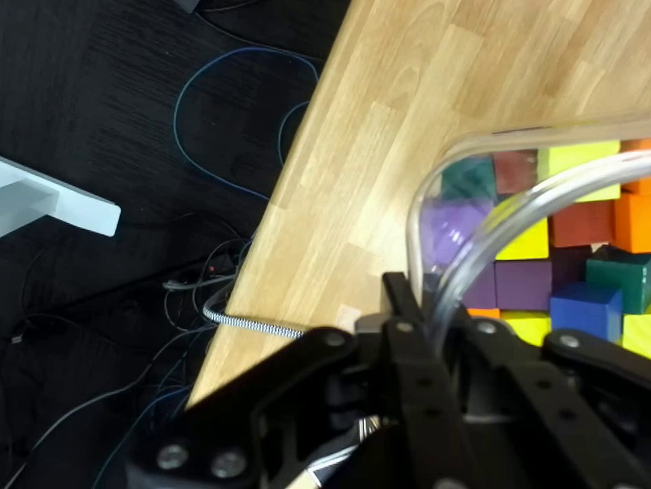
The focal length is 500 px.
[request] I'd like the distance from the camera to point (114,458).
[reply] 144 centimetres
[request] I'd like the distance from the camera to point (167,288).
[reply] 116 centimetres
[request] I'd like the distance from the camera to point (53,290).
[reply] 126 centimetres
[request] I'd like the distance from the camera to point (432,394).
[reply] 9 centimetres
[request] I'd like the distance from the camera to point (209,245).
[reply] 119 centimetres
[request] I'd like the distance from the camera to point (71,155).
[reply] 114 centimetres
